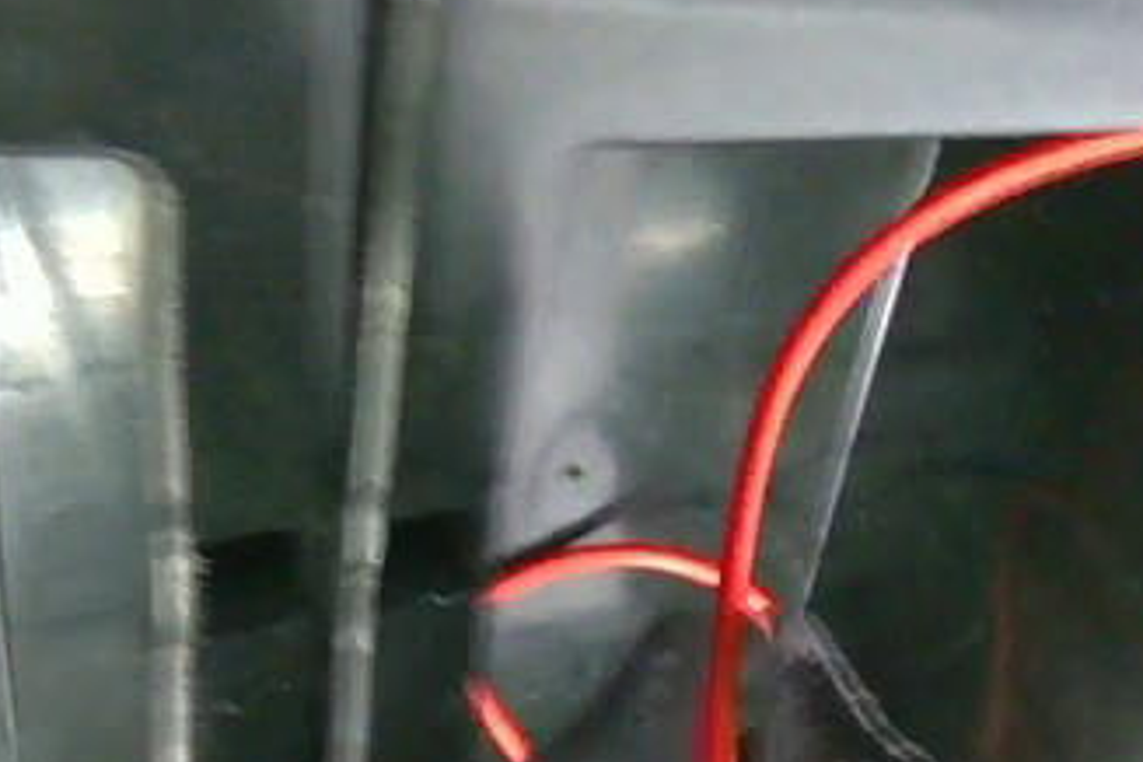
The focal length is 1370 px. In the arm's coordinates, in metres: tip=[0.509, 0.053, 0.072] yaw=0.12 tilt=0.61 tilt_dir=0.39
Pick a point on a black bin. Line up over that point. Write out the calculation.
Black bin: pixel (452, 68)
Spot straight below the gripper: (522, 403)
Gap right in the image ≈ -0.031 m
Gap up in the image ≈ 0.084 m
Image right, in the arm's axes = (cos(yaw), sin(yaw)) = (cos(0.12), sin(0.12)) = (0.993, 0.120)
Image up, in the arm's axes = (-sin(yaw), cos(yaw)) = (-0.120, 0.993)
Move = gap right * image right + gap up * image up = -0.031 * (0.993, 0.120) + 0.084 * (-0.120, 0.993) = (-0.041, 0.080) m
Target = tip + move = (0.509, 0.053) + (-0.041, 0.080) = (0.468, 0.133) m
Length of the move = sqrt((-0.041)^2 + 0.080^2) = 0.090 m
Lined up already (within 0.02 m)? 0.090 >= 0.02, so no
